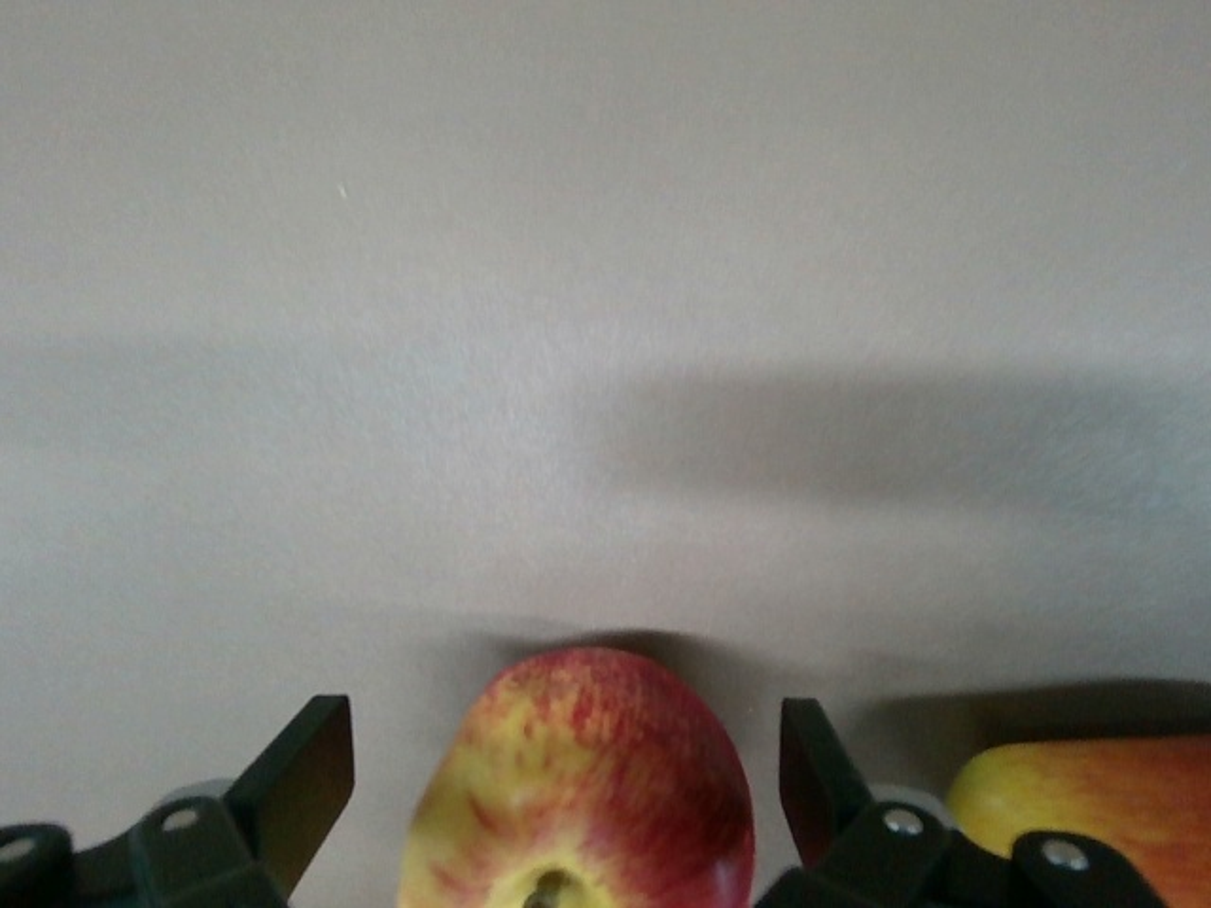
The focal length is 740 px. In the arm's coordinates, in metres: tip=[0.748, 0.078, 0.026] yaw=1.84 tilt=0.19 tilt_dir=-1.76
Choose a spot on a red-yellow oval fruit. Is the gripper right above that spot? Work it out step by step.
Red-yellow oval fruit: pixel (1087, 810)
Where the gripper would land: (565, 739)
Error right in the picture ~ 0.103 m
Error up in the picture ~ -0.003 m
Picture right, in the arm's axes = (cos(yaw), sin(yaw)) = (cos(1.84), sin(1.84)) = (-0.266, 0.964)
Picture up, in the arm's axes = (-sin(yaw), cos(yaw)) = (-0.964, -0.266)
Move = error right * picture right + error up * picture up = 0.103 * (-0.266, 0.964) + (-0.003) * (-0.964, -0.266) = (-0.025, 0.100) m
New position = tip + move = (0.748, 0.078) + (-0.025, 0.100) = (0.723, 0.178) m
Distance to move = sqrt((-0.025)**2 + 0.100**2) = 0.103 m
Lined up (within 0.02 m)? 0.103 >= 0.02, so no
